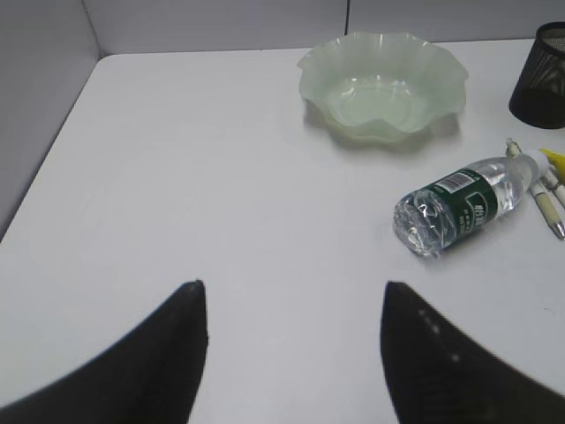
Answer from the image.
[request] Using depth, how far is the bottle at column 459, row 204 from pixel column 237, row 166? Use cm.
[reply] approx 25.1 cm
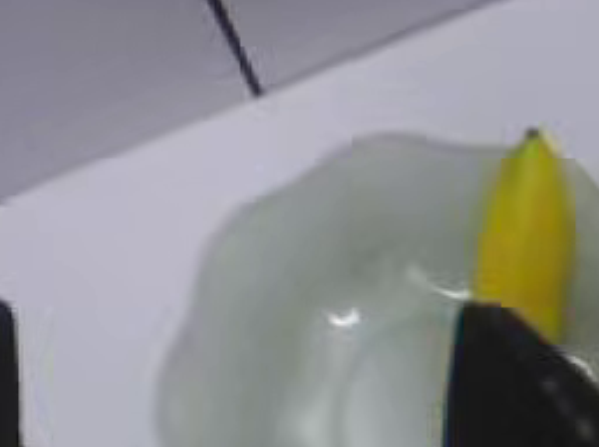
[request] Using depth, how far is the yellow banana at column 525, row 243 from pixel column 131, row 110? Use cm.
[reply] approx 18.5 cm
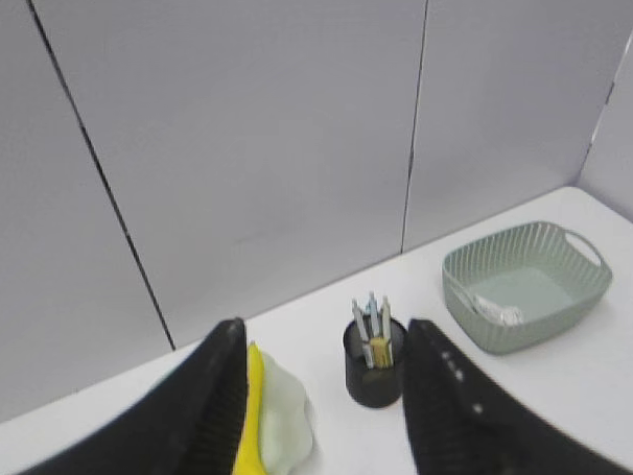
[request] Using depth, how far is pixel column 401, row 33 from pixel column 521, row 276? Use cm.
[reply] approx 43.7 cm
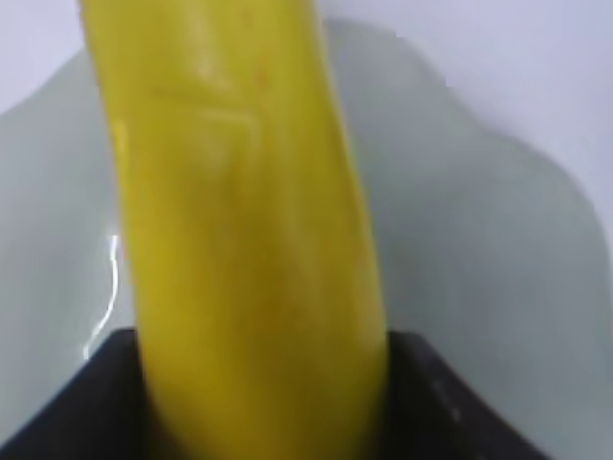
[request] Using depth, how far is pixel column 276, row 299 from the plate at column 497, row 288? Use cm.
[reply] approx 16.1 cm
